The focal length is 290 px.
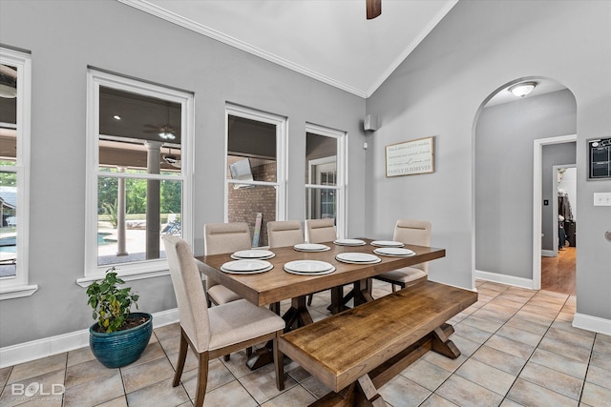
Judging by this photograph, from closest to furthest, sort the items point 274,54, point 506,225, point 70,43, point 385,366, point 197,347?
point 197,347 → point 385,366 → point 70,43 → point 274,54 → point 506,225

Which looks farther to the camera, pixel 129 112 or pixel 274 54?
pixel 274 54

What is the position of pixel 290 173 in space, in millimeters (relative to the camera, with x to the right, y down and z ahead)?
(-198, -397, 3852)

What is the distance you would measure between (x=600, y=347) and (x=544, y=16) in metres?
3.18

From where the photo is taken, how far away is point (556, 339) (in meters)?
2.46

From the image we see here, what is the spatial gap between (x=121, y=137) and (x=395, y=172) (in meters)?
3.48

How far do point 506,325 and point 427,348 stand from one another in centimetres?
111

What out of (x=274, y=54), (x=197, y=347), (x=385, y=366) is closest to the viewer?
(x=197, y=347)

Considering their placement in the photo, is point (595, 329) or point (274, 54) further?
point (274, 54)

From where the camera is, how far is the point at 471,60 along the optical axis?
3533mm

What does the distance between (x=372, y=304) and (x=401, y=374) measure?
50 cm

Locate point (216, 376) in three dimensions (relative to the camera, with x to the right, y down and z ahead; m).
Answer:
(-0.61, 1.18, 1.96)

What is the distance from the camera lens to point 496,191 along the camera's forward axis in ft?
14.2

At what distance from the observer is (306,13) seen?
129 inches

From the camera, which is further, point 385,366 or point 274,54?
point 274,54

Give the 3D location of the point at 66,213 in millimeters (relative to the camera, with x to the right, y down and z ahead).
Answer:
(-1960, 78, 2354)

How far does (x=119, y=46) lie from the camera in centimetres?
257

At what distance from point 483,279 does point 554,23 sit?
3376 mm

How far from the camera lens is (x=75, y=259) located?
2.40 m

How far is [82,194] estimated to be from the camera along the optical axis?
2424mm

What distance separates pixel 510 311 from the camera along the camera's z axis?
123 inches

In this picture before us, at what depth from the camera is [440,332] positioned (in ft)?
7.27

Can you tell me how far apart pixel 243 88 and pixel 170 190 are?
1.45 m
